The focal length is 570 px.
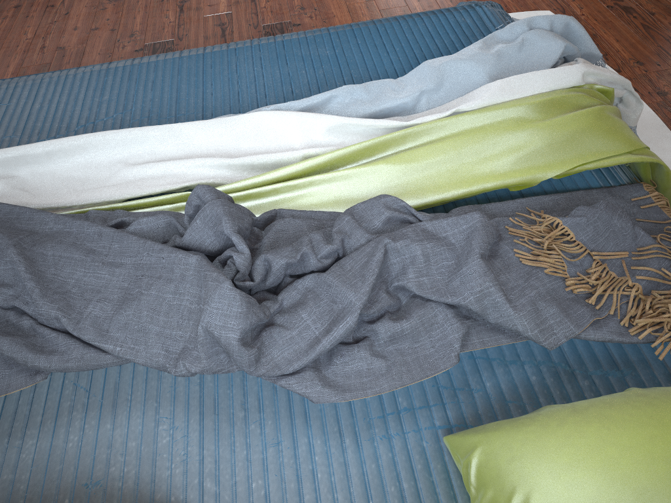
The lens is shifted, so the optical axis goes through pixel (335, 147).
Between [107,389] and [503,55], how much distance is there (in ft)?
4.16

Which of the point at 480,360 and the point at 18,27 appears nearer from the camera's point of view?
the point at 480,360

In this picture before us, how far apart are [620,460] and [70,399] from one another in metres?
0.92

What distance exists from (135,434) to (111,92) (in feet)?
3.58

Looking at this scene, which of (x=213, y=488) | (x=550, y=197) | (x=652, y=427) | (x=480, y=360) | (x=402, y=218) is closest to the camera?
(x=652, y=427)

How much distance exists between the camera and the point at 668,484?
0.71 m

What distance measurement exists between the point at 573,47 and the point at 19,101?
1.68m

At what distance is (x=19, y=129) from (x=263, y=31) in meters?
1.16

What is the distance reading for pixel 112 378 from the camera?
42.5 inches

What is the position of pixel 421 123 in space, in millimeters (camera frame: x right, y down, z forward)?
(216, -61, 1436)

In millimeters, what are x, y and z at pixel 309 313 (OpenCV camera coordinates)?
(-45, 289, 999)

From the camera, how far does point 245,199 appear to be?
130 cm

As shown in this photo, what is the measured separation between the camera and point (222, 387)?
105cm

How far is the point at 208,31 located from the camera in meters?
2.60

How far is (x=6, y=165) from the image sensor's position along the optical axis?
56.6 inches

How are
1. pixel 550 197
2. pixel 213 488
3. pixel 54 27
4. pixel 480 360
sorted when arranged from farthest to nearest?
pixel 54 27, pixel 550 197, pixel 480 360, pixel 213 488

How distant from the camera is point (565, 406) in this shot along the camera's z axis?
2.85ft

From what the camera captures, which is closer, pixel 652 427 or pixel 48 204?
pixel 652 427

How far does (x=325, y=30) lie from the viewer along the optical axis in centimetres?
195

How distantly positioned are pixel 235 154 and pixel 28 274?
0.55 metres

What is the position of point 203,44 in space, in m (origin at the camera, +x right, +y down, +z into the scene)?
(-0.58, -0.46, 2.52)

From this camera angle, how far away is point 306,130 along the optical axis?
4.78 ft

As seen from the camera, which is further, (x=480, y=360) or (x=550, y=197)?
(x=550, y=197)
